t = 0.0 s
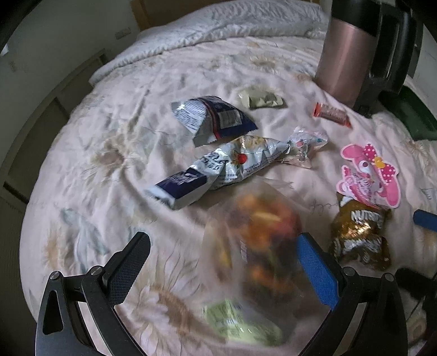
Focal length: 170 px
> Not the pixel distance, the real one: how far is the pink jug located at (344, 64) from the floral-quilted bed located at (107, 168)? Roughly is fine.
400 mm or so.
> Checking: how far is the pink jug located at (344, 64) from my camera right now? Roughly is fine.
Looks like 181 mm.
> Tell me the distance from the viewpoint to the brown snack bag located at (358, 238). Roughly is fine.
Looks like 94 mm.
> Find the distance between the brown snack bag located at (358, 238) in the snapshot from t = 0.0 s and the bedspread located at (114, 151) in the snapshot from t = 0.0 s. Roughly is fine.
Approximately 307 mm.
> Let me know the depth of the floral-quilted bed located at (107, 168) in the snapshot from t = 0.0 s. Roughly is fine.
I'd say 203 mm.
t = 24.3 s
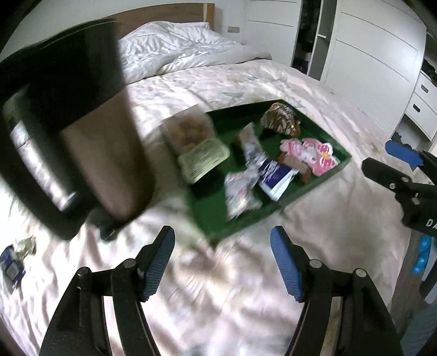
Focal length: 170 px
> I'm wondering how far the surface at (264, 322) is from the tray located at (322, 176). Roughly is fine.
I'd say 207 mm.
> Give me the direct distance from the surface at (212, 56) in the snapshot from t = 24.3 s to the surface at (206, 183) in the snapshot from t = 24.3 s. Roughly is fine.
About 741 mm, straight-line.
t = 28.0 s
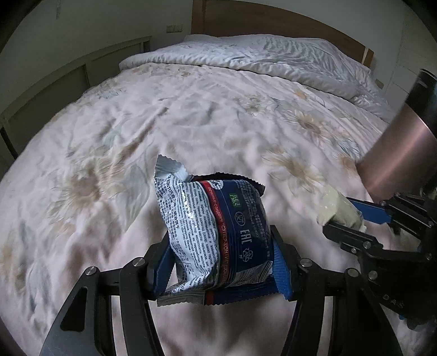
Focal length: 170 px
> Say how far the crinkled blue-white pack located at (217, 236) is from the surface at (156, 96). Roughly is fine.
About 321 mm apart.
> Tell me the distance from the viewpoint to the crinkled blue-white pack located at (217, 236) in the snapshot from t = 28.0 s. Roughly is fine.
Around 79 mm.
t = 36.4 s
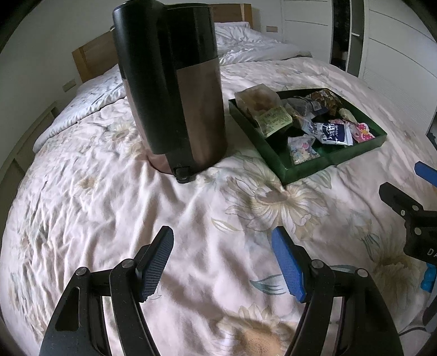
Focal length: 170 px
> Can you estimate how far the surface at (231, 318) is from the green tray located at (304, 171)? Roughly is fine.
Straight line: 195 mm.
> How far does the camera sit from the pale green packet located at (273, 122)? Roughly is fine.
263 mm or so.
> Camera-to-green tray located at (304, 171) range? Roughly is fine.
I'd estimate 211 mm.
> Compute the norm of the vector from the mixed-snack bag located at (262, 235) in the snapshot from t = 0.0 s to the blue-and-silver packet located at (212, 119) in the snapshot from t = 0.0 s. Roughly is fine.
It's about 141 mm.
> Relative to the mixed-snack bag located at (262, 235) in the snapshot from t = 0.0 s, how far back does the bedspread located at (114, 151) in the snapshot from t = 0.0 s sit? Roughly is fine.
I'd say 125 mm.
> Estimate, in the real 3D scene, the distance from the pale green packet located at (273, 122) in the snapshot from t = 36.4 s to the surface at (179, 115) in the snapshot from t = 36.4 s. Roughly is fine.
I'd say 156 mm.
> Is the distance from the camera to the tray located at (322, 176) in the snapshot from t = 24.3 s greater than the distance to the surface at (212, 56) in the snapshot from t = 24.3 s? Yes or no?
no
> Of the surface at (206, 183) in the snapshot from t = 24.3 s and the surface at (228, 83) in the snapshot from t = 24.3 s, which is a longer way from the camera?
My answer is the surface at (228, 83) in the snapshot from t = 24.3 s.
